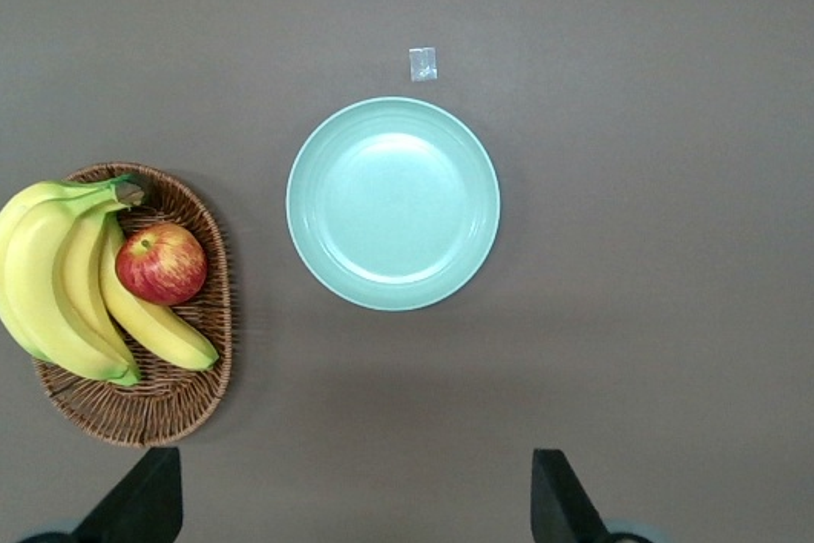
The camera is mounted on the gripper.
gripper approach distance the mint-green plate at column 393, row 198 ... 408 millimetres
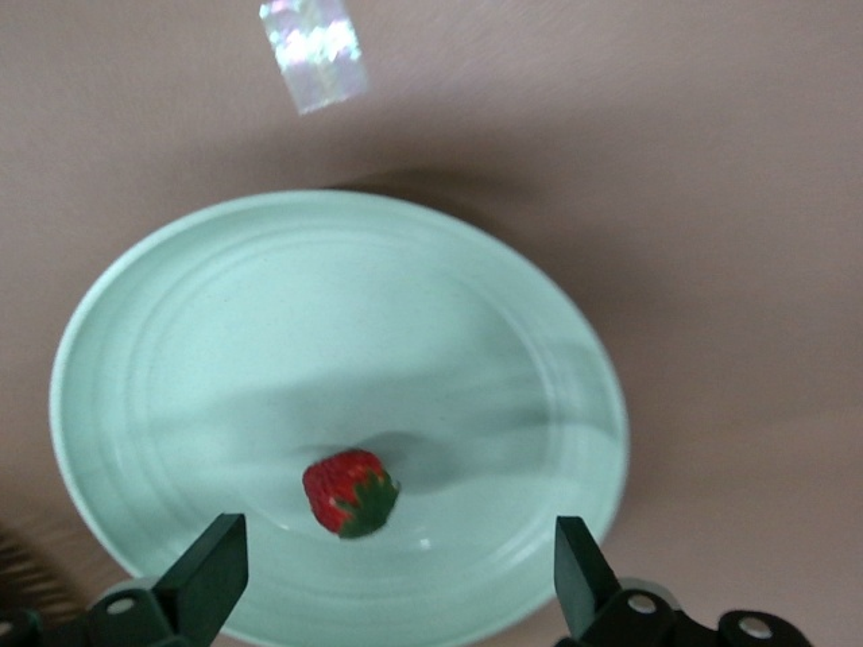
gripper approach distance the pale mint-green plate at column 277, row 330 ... 22 millimetres
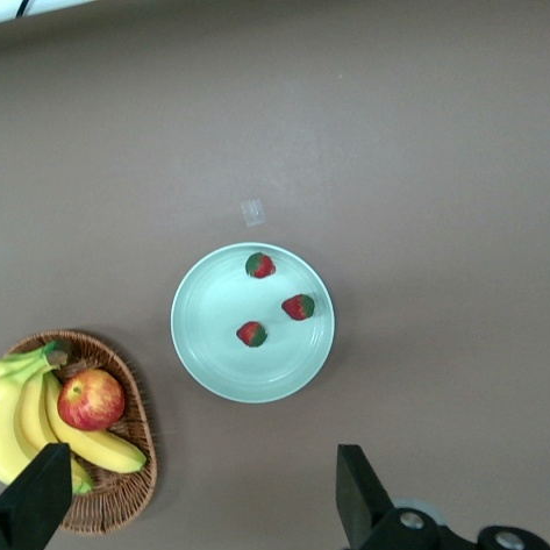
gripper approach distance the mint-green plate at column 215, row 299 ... 401 millimetres
